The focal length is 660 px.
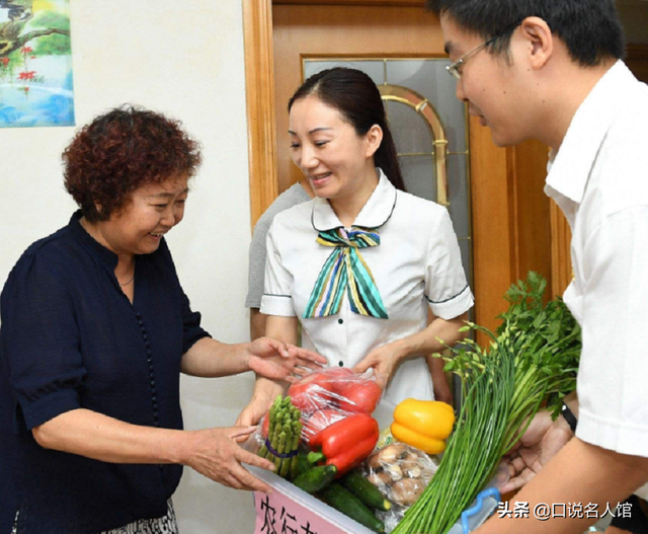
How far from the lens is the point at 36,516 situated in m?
1.40

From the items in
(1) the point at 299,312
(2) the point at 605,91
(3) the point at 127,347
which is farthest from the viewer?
(1) the point at 299,312

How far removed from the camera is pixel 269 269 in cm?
176

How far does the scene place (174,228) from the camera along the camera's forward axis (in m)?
2.45

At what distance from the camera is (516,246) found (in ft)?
8.87

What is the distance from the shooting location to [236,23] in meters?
2.45

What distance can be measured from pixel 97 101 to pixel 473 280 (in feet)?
5.36

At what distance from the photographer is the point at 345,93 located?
1613 millimetres

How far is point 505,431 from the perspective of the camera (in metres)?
1.09

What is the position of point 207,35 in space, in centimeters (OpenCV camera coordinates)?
(-43, -85, 243)

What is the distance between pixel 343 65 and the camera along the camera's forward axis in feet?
8.59

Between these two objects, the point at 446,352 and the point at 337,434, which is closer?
the point at 337,434

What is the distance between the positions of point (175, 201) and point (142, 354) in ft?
1.14

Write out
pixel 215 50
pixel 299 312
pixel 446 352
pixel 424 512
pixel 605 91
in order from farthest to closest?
pixel 215 50 → pixel 446 352 → pixel 299 312 → pixel 424 512 → pixel 605 91

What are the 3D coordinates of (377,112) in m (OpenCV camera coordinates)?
(0.13, -0.39, 1.68)

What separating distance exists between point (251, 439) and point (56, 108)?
1646 millimetres

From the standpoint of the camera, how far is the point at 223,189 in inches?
97.2

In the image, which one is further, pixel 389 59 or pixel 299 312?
pixel 389 59

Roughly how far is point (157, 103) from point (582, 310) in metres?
1.98

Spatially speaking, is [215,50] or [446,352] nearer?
[446,352]

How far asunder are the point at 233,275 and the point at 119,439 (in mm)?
1293

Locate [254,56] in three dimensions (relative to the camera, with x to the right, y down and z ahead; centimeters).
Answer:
(-26, -77, 244)

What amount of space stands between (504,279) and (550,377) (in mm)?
1682
